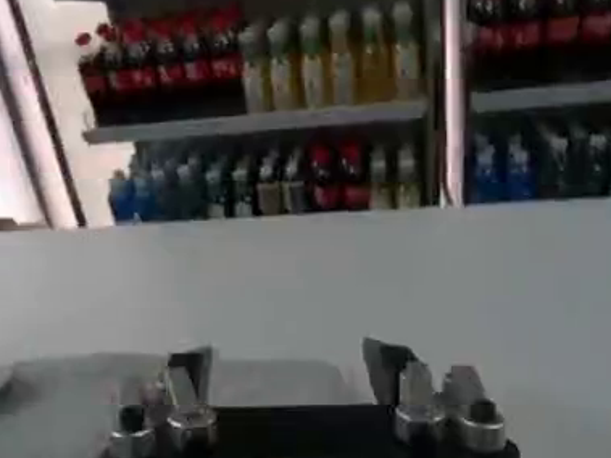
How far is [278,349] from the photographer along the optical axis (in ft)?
1.271

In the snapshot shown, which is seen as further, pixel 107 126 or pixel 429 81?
pixel 107 126

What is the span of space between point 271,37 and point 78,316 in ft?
3.202

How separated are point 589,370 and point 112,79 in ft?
4.244

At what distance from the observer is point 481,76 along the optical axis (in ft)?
4.079

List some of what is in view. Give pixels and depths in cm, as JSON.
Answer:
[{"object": "grey cloth", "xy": [63, 423], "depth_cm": 32.2}]

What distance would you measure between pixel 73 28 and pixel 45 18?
0.110m

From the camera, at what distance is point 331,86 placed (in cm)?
128.5

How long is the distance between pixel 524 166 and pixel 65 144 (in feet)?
5.636

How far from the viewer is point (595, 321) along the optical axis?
1.245 ft

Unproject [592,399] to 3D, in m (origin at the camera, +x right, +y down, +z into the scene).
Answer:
(0.167, 0.099, 0.315)

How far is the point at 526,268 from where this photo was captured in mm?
448

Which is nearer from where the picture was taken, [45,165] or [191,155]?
[191,155]

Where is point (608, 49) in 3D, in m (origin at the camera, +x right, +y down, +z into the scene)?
(0.653, -0.387, 1.194)

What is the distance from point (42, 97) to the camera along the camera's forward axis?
4.222 ft

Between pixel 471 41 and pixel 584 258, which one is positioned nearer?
pixel 584 258

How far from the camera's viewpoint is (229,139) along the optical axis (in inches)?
62.23

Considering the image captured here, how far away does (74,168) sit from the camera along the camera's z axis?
2158 millimetres
